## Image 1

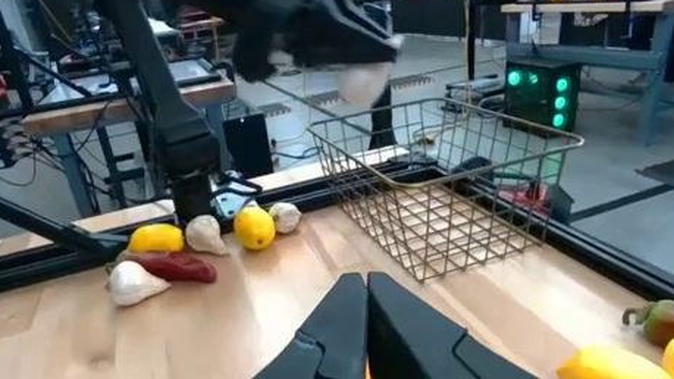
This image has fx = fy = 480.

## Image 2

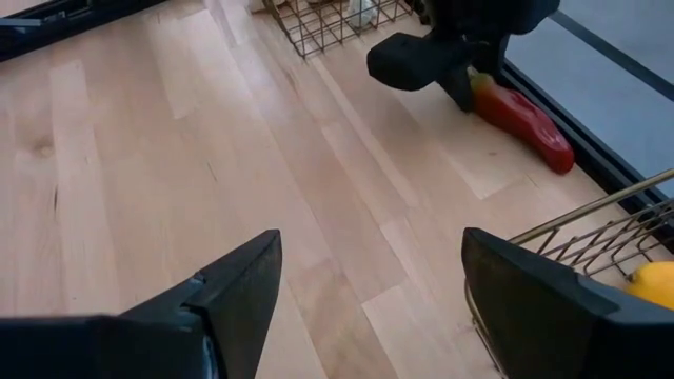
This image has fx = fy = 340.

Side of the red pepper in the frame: right.
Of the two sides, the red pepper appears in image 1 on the left.
